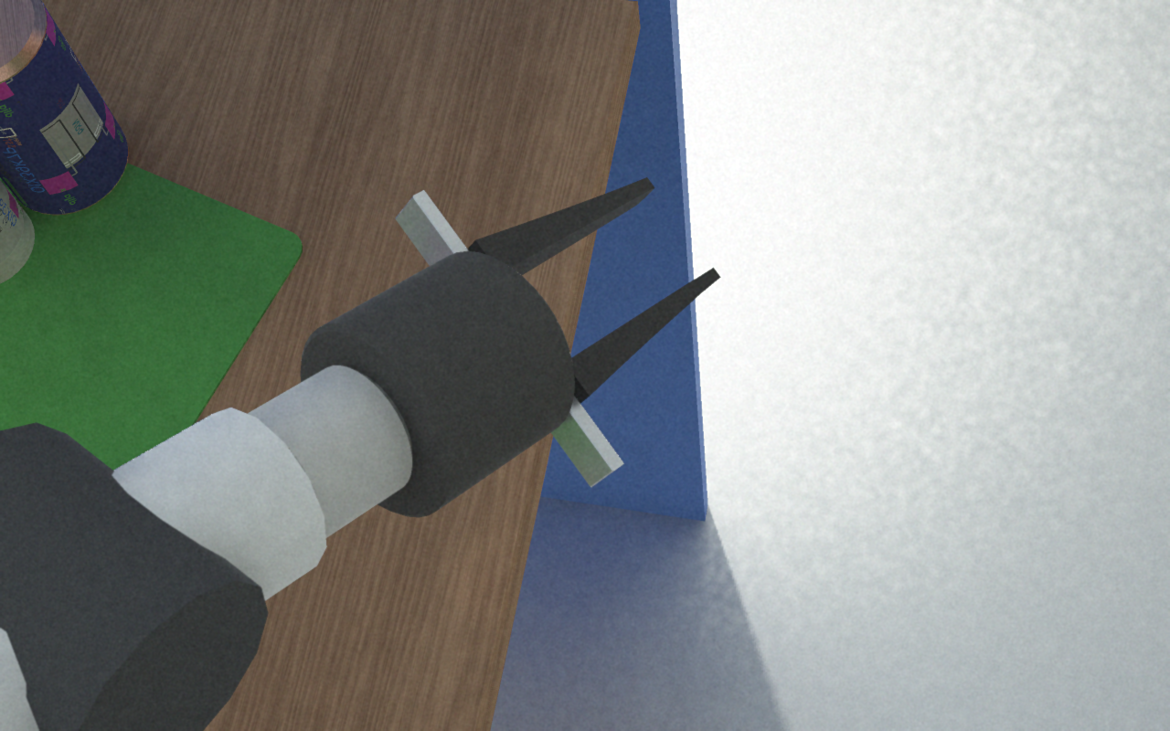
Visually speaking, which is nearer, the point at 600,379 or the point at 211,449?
the point at 211,449

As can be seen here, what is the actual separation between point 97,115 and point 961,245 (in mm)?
1240

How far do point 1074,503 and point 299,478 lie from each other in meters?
1.389

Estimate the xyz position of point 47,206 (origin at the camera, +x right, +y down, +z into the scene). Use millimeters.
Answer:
(-279, -83, 854)

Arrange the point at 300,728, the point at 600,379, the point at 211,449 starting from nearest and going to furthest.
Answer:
1. the point at 211,449
2. the point at 600,379
3. the point at 300,728

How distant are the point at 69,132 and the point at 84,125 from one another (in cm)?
1.0

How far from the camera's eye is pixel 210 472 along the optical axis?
0.471m

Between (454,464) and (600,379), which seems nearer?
(454,464)

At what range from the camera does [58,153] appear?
0.818 m

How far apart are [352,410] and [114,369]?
1.177ft

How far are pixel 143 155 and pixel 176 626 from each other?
0.502 m

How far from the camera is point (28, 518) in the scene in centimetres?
43.8

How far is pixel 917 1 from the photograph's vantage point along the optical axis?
79.45 inches

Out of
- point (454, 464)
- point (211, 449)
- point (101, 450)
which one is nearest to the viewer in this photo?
point (211, 449)

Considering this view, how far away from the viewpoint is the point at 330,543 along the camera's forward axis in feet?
2.550

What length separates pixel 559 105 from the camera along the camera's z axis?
0.870 meters

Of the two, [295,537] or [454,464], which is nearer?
[295,537]

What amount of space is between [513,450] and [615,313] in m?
0.800

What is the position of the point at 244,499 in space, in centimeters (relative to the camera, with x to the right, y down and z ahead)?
(-9.8, 3.8, 47.2)

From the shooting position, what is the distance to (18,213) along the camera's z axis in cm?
84.4

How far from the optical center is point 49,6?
92.9cm

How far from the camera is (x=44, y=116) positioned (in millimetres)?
793

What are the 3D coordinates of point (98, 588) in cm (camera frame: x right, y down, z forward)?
(-12.7, 5.8, 42.7)
